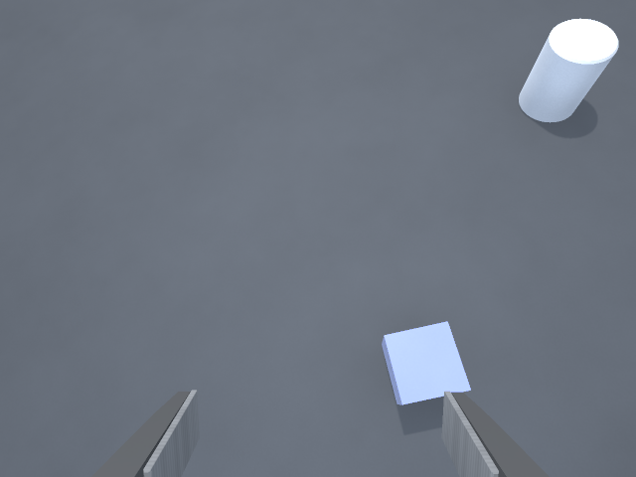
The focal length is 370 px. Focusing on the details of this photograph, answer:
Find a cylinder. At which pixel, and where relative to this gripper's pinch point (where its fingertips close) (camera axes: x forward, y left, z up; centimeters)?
(566, 69), offset (7.7, -12.5, 13.8)

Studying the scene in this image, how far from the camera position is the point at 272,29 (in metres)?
0.28

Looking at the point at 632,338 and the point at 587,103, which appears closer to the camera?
the point at 632,338

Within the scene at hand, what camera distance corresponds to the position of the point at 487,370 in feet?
0.57

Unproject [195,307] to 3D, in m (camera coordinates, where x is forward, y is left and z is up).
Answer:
(0.202, 0.066, -0.037)

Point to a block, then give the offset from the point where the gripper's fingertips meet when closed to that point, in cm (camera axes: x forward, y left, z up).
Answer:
[423,363], offset (4.0, -4.2, 0.2)

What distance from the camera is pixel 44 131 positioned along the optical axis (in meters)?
0.27

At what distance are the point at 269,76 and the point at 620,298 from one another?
245mm

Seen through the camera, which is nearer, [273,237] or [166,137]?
[273,237]

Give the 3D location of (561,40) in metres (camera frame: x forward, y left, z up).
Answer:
(0.190, -0.124, 0.100)

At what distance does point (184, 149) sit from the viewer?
0.25 m

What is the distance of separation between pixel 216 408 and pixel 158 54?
25.9 centimetres

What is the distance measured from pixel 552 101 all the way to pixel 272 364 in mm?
207

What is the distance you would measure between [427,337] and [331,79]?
0.18 meters

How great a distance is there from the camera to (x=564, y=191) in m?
0.20

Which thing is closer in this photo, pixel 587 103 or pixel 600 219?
pixel 600 219

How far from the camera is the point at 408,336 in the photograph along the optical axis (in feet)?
0.52

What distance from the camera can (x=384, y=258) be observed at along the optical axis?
0.659ft

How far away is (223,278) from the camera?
20.7cm
